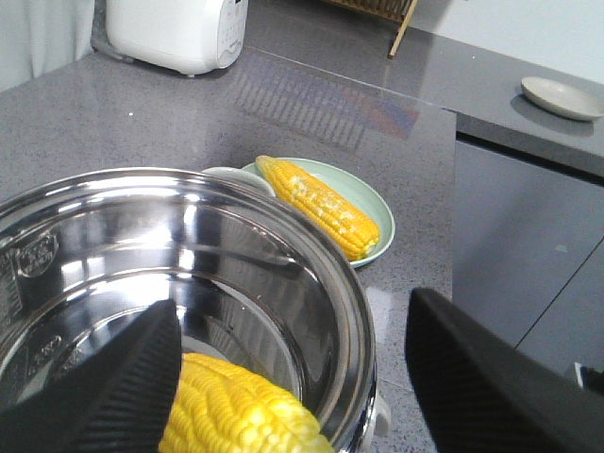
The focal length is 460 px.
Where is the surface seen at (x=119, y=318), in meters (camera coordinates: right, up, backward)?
(-0.122, -0.080, -0.335)

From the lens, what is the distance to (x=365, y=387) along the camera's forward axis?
0.236m

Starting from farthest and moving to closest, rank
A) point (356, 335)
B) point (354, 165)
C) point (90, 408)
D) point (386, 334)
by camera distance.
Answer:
point (354, 165)
point (386, 334)
point (356, 335)
point (90, 408)

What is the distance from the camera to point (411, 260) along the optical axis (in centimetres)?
54.0

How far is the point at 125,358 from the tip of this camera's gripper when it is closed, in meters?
0.047

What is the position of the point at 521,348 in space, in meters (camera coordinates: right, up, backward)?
(0.590, -0.367, -1.210)

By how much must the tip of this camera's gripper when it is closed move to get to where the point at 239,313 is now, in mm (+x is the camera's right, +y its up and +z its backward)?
(-39, -50, -226)

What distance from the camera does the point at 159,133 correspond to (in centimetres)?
64.7

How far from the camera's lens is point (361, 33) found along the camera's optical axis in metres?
1.235

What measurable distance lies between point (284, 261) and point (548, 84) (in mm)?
1084

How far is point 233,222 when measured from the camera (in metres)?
0.339

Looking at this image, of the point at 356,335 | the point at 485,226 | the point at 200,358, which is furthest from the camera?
the point at 485,226

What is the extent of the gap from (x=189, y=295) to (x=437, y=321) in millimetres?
282

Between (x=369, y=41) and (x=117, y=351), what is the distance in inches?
47.79

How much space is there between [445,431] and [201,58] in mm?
751

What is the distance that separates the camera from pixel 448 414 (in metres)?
0.096

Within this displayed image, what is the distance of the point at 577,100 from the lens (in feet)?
3.616

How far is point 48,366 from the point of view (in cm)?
29.9

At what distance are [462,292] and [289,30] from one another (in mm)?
771

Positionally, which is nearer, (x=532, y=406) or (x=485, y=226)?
(x=532, y=406)

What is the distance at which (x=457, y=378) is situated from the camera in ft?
0.299

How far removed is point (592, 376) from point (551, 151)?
0.489 meters

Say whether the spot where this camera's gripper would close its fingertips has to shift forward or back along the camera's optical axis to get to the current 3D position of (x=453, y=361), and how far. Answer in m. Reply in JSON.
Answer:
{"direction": "back", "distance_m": 0.028}

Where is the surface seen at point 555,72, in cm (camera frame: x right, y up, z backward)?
(73.7, 37.4, -131.7)

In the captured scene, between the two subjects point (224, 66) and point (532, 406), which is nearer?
point (532, 406)

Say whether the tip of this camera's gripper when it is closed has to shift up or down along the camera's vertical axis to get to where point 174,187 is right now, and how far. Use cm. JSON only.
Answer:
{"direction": "up", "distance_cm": 4.3}

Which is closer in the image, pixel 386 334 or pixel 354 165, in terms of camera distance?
pixel 386 334
